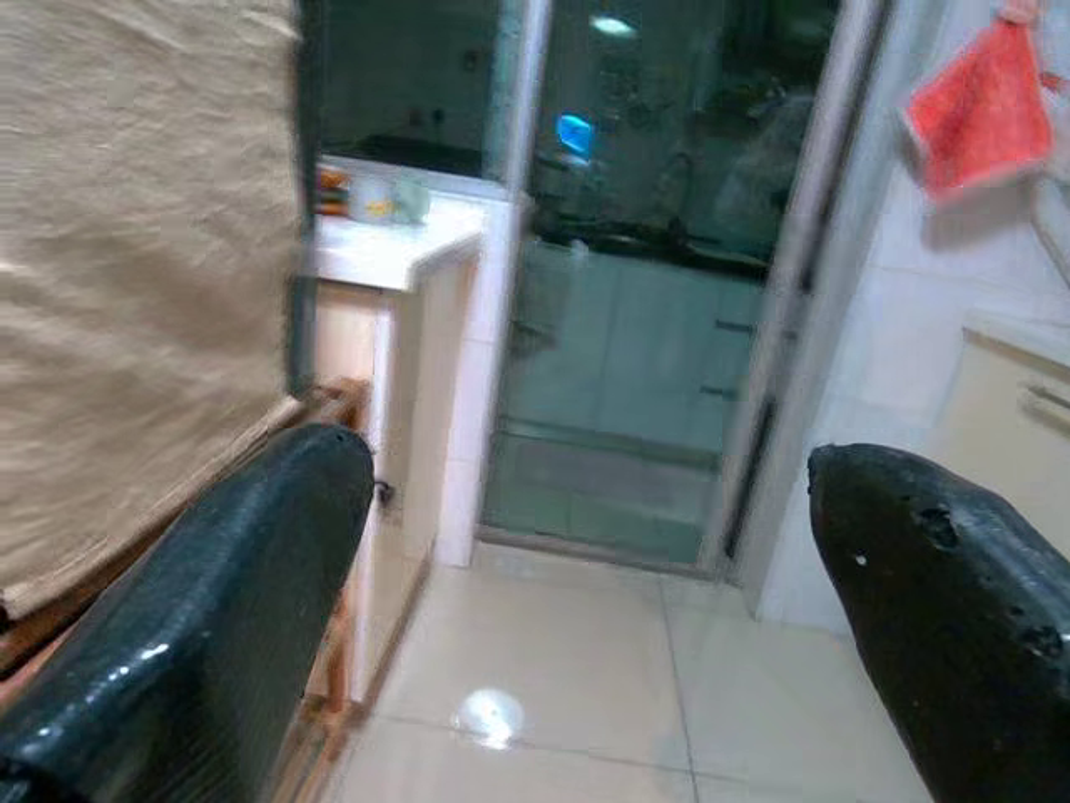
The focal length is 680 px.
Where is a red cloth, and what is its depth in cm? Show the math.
Pixel: (980, 109)
Edges: (962, 54), (997, 182)
Apparent size = √((997 - 962)² + (182 - 54)²) = 133 px
True size ≈ 20.8 cm
Depth = focal length · true size / apparent size = 680 · 20.8 / 133 = 106.3 cm
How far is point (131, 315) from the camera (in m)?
0.413
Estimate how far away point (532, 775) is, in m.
0.994
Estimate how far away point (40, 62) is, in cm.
32.9
